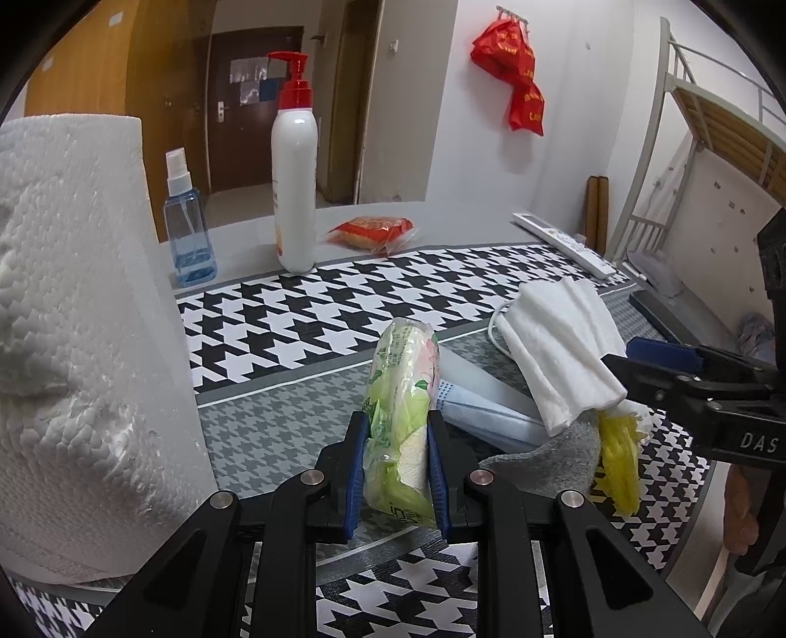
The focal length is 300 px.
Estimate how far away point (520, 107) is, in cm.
100.8
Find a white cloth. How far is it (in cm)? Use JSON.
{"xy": [558, 331], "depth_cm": 13.4}
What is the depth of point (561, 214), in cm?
173.7
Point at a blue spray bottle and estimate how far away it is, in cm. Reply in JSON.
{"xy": [184, 216], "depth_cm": 19.9}
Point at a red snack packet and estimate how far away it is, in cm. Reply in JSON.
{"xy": [367, 233], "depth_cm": 29.4}
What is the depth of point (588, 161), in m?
1.488
